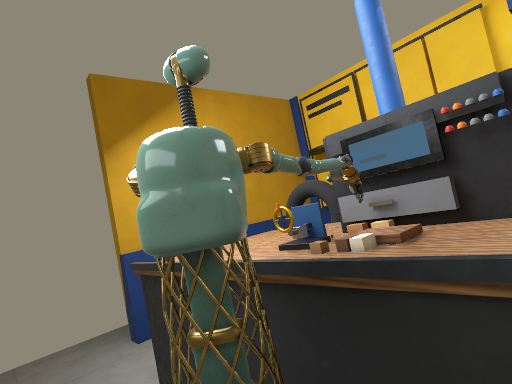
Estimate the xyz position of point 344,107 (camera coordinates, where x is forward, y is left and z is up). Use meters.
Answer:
(4.774, -1.367, 1.305)

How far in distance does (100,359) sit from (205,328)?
2.986 m

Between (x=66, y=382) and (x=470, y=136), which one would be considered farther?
(x=66, y=382)

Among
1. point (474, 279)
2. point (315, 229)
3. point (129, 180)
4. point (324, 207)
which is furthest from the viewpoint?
point (324, 207)

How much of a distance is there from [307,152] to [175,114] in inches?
96.63

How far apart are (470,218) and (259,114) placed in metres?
4.065

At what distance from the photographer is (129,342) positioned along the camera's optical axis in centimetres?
335.1

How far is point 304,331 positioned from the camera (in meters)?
1.156

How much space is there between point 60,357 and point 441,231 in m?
3.870

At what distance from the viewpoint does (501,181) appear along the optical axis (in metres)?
1.303

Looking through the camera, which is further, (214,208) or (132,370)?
(132,370)

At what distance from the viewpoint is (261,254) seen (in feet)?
5.604

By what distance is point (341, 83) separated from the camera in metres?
4.767

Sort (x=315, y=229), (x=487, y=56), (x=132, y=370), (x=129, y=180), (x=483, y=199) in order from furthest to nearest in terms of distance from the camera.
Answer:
(x=487, y=56) > (x=132, y=370) > (x=315, y=229) > (x=483, y=199) > (x=129, y=180)

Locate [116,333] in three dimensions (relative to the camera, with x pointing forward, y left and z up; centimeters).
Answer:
(376.7, 170.0, -172.5)

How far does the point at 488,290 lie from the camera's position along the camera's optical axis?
2.256 feet

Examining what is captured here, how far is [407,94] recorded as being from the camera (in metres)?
4.075

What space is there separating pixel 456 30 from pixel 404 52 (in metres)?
0.596

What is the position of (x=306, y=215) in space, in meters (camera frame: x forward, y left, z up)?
(1.706, -0.279, -0.130)

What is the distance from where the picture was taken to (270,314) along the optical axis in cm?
128.9

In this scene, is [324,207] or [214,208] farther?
[324,207]

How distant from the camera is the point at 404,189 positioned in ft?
5.096

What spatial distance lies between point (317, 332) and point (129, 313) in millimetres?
2853
